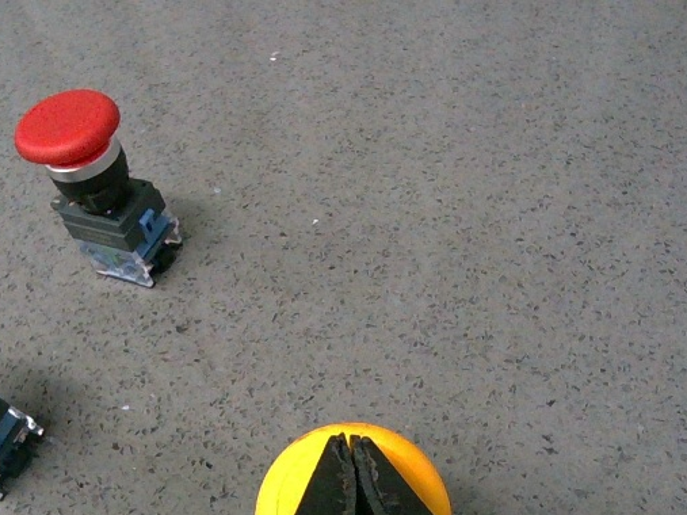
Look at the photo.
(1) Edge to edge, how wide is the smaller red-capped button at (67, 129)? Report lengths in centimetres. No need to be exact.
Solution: approx. 3 centimetres
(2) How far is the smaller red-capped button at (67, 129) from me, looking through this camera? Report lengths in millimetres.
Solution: approx. 185 millimetres
